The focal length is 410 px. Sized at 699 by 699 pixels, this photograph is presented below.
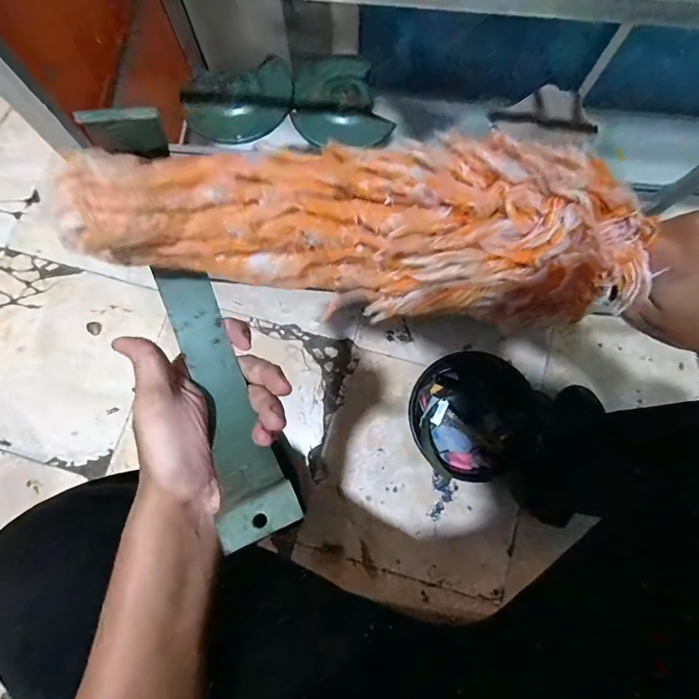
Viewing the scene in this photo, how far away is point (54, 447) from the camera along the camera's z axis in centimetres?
83.9

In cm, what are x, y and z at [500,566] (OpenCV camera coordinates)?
(28.7, 41.1, 77.7)

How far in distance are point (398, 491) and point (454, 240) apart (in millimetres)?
686

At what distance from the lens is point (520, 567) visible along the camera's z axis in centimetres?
76.5

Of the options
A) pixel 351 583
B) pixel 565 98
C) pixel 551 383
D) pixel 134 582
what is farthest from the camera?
pixel 551 383

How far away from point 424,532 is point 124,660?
0.65 metres

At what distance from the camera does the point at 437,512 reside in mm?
807

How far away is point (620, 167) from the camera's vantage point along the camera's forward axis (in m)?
0.86

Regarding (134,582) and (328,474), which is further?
(328,474)

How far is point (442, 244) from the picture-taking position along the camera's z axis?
221mm

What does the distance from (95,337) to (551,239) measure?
36.89 inches

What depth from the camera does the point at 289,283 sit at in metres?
0.24

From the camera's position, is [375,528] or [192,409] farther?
[375,528]

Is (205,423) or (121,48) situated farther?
(121,48)

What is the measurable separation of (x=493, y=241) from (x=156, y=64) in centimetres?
61.4

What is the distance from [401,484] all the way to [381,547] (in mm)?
123

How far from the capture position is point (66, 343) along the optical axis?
879 mm

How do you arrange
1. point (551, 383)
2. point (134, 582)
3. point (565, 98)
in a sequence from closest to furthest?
point (134, 582)
point (565, 98)
point (551, 383)

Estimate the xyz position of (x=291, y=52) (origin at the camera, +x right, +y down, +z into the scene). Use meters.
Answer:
(-0.111, -0.565, 0.779)

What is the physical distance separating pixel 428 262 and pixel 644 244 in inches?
5.33

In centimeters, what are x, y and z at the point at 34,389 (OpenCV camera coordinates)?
(-65.6, 8.3, 85.3)

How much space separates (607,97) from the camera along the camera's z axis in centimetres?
79.7

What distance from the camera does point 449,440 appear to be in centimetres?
79.6
